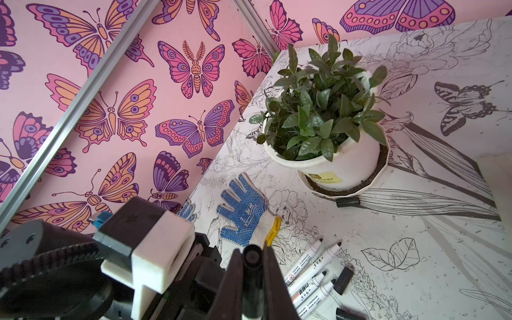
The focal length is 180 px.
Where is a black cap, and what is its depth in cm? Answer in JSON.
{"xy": [344, 279], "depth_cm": 25.8}
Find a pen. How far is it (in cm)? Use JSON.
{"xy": [306, 257], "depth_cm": 30.4}
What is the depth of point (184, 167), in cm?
69.1
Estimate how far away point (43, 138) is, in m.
0.470
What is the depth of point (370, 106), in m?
0.179
